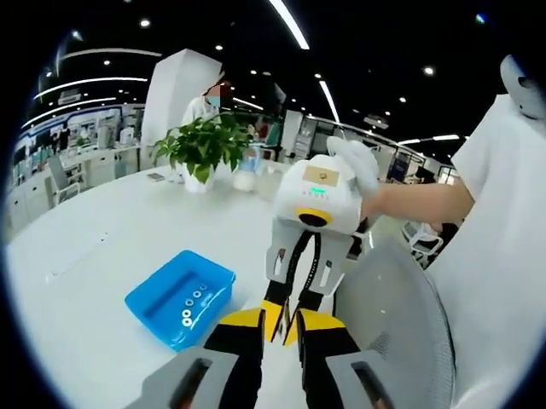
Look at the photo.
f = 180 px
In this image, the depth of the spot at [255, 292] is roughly 33.0 centimetres.
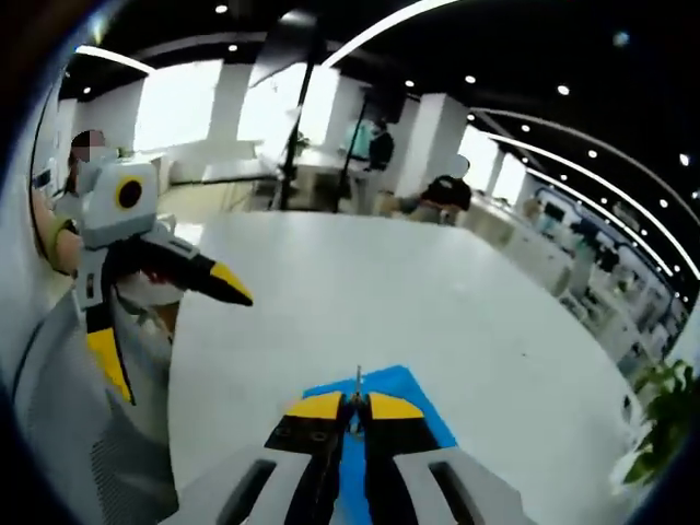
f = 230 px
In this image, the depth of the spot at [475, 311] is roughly 47.6 centimetres.
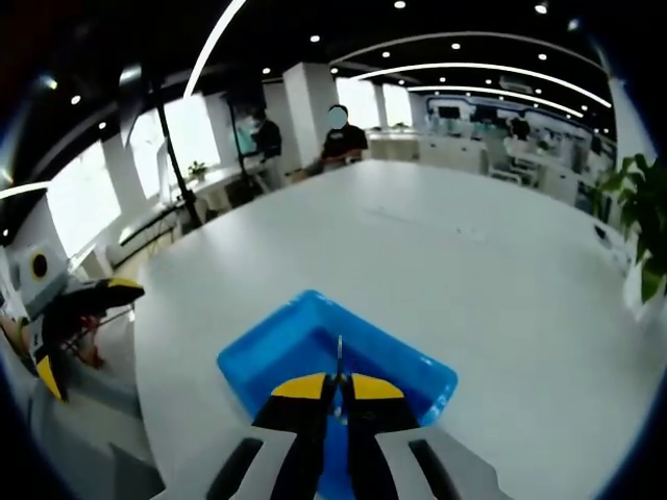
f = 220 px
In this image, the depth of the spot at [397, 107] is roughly 484.5 centimetres.
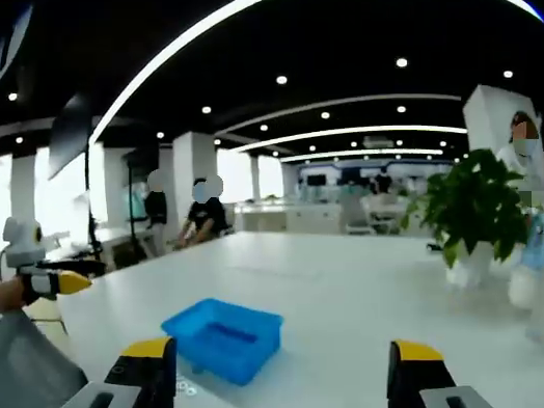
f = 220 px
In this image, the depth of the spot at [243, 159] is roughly 542.2 centimetres.
